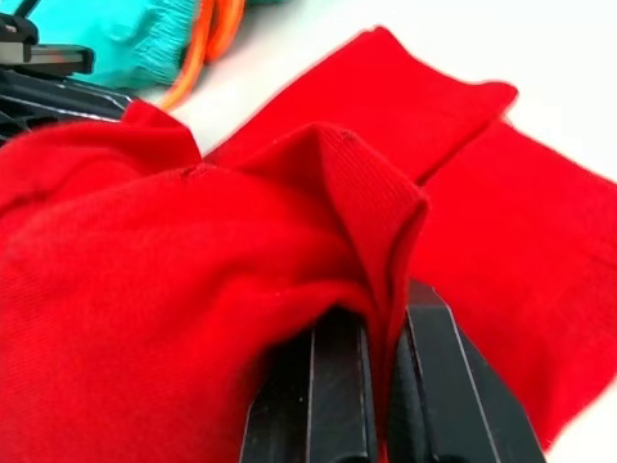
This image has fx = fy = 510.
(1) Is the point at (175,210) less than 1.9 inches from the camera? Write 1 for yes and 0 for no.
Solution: 0
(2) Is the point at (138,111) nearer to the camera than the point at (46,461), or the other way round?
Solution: The closer one is the point at (46,461).
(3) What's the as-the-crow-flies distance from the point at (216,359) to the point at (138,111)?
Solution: I get 5 inches.
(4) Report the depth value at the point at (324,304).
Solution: Somewhere near 3 inches.
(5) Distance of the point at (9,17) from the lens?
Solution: Somewhere near 7 inches.
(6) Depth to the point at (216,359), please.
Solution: The camera is 3 inches from the point at (216,359).
